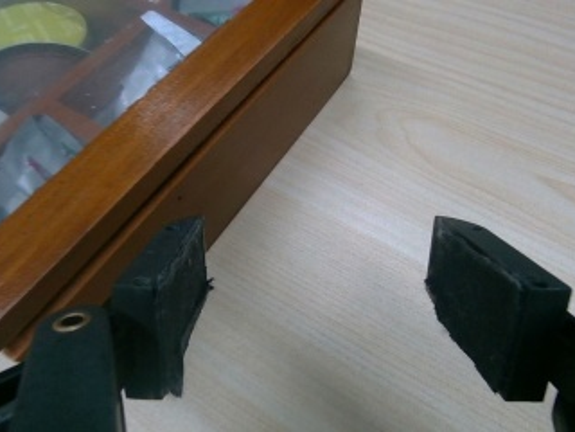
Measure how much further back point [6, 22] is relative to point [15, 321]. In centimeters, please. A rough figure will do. around 9 cm
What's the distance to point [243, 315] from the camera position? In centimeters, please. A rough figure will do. around 15 cm
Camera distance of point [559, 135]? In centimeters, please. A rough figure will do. around 20 cm
